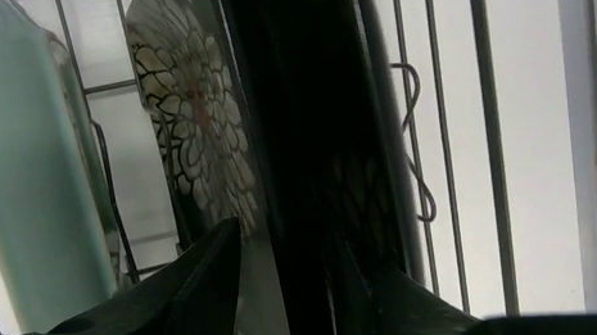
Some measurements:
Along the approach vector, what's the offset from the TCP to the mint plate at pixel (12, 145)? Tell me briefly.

2.3 cm or so.

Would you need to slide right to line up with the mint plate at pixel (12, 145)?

no

